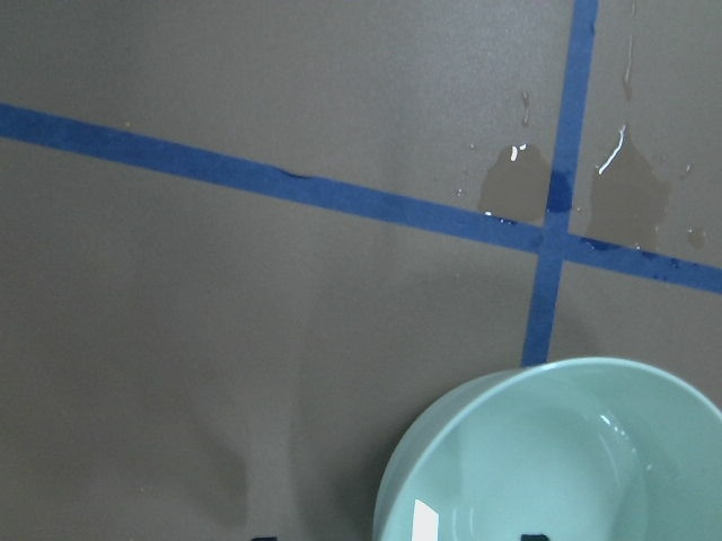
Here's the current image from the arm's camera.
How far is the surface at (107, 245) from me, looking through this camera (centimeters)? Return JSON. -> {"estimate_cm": 15.9}
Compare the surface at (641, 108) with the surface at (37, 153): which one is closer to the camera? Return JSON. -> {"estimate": "surface at (37, 153)"}
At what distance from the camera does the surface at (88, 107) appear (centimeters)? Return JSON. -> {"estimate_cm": 15.8}
